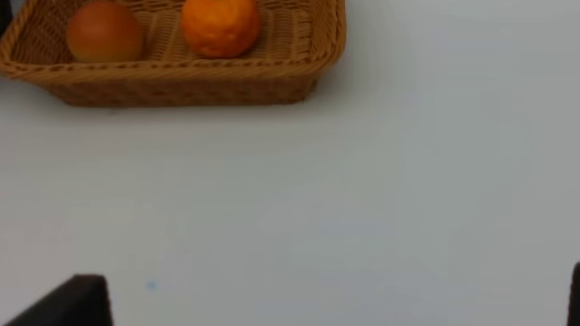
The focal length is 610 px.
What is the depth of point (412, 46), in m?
0.602
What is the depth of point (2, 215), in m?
0.476
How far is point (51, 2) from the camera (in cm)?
58.1
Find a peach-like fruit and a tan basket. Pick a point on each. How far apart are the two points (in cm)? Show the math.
Peach-like fruit: pixel (102, 32), depth ≈ 53.9 cm
Tan basket: pixel (180, 85), depth ≈ 51.8 cm
Offset in the image plane ≈ 8.6 cm
Depth offset = 53.9 − 51.8 = 2.1 cm
Distance = √(offset in the image plane² + depth offset²) = √(8.6² + 2.1²) = 8.9 cm
